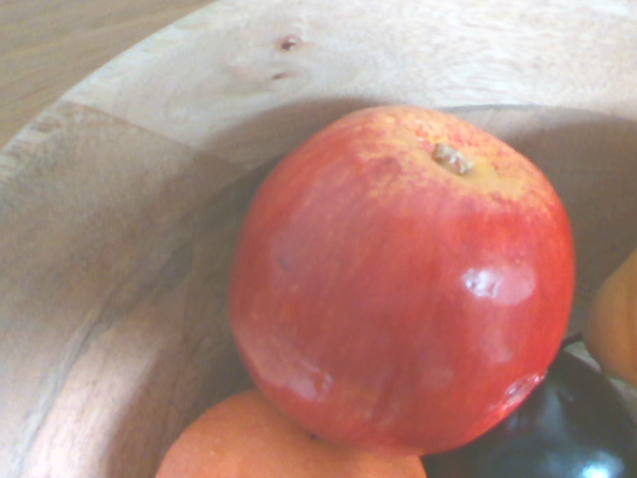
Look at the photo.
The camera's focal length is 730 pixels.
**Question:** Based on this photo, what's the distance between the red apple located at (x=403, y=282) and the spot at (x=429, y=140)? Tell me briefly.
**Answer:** Close to 33 mm.

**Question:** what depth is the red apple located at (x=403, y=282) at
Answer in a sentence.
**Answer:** The red apple located at (x=403, y=282) sits about 136 mm away.

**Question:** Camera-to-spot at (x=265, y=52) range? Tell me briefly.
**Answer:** 160 mm.

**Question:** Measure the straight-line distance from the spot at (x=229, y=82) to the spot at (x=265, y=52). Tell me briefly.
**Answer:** 10 mm or so.

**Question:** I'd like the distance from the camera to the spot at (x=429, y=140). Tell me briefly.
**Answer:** Maybe 150 mm.

